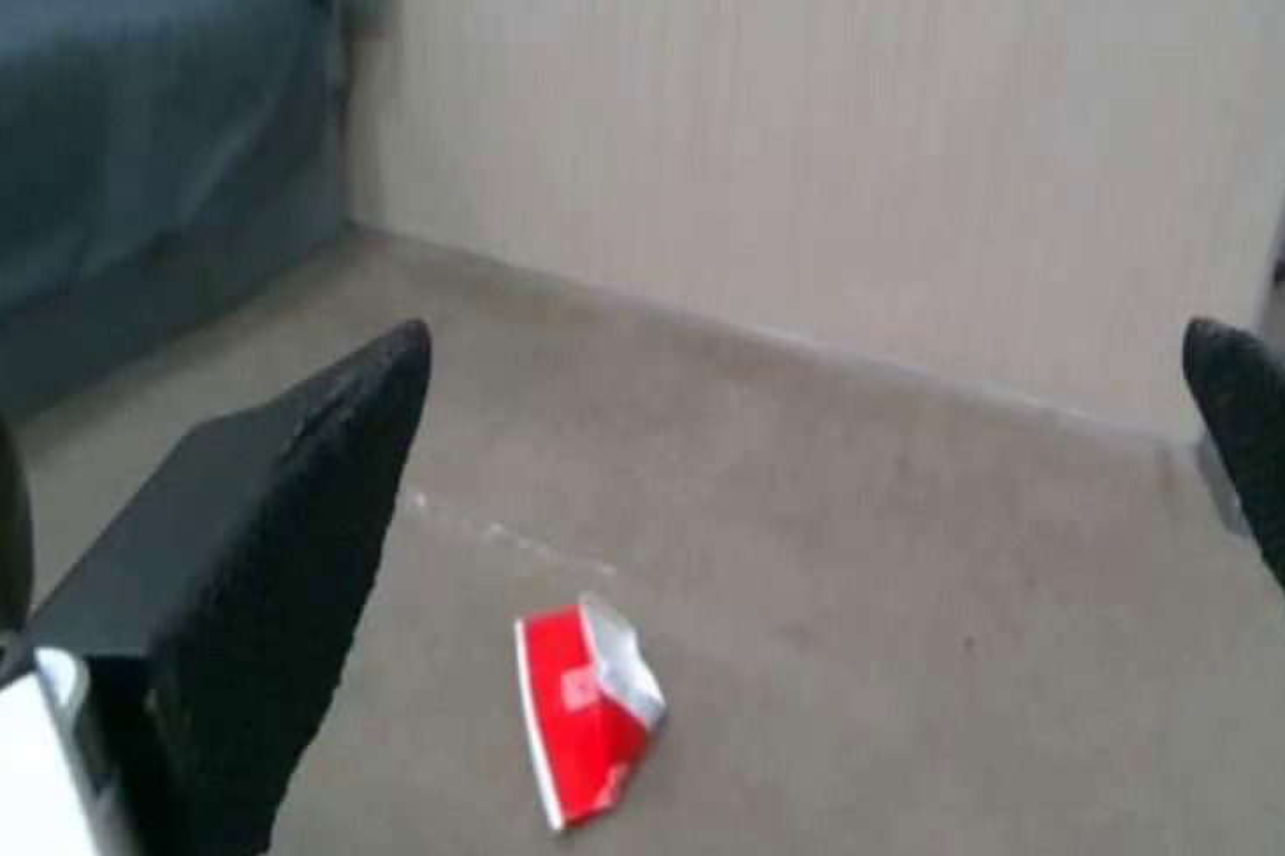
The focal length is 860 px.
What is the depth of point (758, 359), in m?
1.116
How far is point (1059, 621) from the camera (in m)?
0.812
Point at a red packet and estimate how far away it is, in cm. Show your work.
Position in the image: (586, 707)
Opposite edges: (525, 727), (662, 692)
Apparent span = sqrt((662 - 525)^2 + (727 - 692)^2) = 141 px
Physical span: about 10.3 cm
Distance = focal length * physical span / apparent span = 860 * 10.3 / 141 = 62.8 cm
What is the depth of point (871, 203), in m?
1.078
